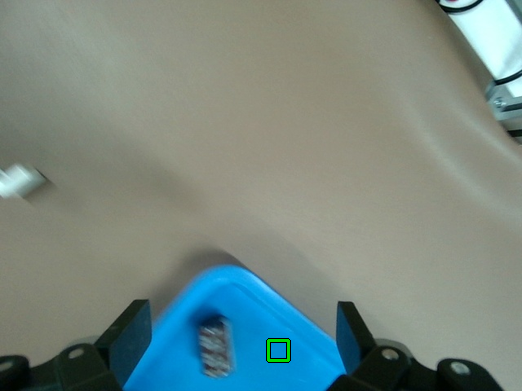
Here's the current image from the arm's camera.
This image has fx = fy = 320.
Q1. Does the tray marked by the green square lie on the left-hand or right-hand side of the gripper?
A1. right

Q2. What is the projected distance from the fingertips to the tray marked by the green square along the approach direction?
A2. 0.146 m

